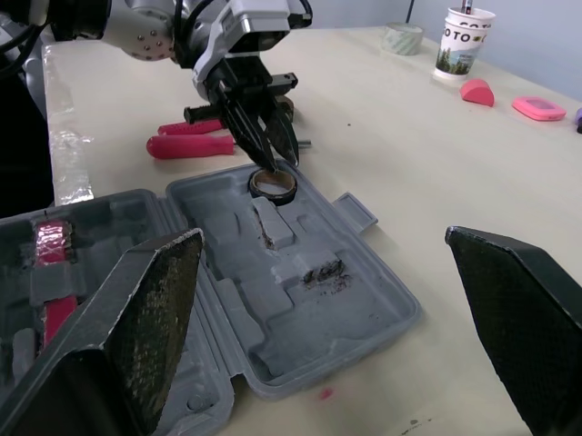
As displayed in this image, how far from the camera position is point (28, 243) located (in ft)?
0.849

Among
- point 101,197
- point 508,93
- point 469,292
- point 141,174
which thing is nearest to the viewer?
point 469,292

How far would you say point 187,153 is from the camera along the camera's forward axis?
0.357 meters

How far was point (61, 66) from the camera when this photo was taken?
21.23 inches

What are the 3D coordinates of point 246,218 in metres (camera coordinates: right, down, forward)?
(-0.037, 0.001, 0.298)

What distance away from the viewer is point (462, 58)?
555mm

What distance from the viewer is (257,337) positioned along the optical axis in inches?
8.31

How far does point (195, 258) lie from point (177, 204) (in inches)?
8.12

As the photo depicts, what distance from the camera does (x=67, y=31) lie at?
292 mm

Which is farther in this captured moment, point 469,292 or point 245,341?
point 245,341

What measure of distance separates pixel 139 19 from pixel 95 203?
165mm

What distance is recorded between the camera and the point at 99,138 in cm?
39.7

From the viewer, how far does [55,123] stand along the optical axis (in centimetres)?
41.4

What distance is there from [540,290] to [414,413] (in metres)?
0.166

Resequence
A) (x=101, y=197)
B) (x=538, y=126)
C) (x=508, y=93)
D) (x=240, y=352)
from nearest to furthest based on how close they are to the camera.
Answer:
(x=240, y=352)
(x=101, y=197)
(x=538, y=126)
(x=508, y=93)

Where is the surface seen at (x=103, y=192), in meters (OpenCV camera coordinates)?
(-0.174, -0.023, 0.328)

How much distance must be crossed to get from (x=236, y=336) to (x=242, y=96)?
19.2 cm

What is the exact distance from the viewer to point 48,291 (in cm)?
21.9

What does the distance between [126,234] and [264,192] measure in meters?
0.113

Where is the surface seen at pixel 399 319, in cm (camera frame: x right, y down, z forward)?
(7.1, 6.7, 23.3)

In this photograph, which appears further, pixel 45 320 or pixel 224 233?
pixel 224 233

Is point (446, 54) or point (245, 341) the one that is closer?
point (245, 341)
